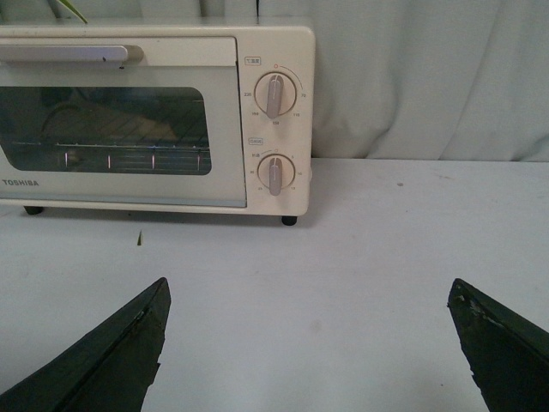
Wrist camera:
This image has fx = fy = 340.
(1) what's the in-plane offset to the handle located at 21,53 from the tool tip's line
Solution: left by 22.0 centimeters / up by 4.1 centimeters
